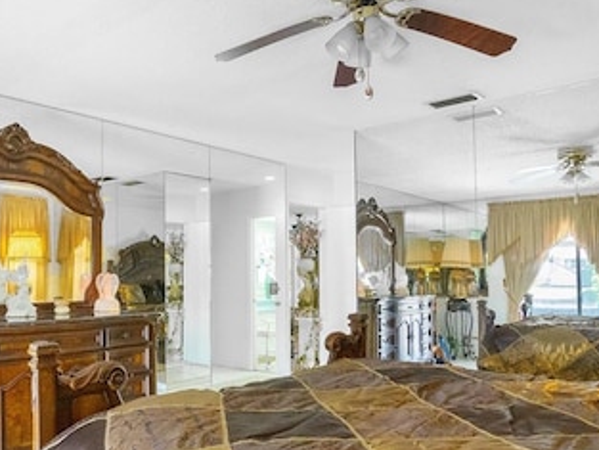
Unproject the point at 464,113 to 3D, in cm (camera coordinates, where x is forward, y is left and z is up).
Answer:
(426, -111, 76)

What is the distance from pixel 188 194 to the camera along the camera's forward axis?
18.0 ft

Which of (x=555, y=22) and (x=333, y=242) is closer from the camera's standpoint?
(x=555, y=22)

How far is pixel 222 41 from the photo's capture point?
282cm

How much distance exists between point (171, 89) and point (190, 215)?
223 cm

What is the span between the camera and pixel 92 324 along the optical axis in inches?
122

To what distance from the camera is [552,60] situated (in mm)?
3431

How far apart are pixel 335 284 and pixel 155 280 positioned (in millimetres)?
2235

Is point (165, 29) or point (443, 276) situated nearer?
point (165, 29)

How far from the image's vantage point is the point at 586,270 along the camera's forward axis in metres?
3.76

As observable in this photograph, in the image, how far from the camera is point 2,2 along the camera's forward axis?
2.26 m

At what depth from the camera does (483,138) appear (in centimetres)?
423

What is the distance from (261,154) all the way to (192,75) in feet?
7.58

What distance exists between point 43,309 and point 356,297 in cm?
264

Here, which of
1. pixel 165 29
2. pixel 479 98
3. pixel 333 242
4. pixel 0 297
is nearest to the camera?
pixel 165 29

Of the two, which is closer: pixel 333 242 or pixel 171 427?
pixel 171 427

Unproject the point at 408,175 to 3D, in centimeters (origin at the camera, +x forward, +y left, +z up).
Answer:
(460, -81, 37)

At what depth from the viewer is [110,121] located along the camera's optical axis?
403 centimetres

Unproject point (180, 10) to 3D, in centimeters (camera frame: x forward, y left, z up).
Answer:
(247, 54, 94)

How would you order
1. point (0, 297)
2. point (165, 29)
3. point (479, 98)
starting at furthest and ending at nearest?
point (479, 98) > point (0, 297) > point (165, 29)

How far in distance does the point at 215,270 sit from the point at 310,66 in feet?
12.8

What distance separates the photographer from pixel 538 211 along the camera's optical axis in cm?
399

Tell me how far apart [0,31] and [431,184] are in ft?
10.5
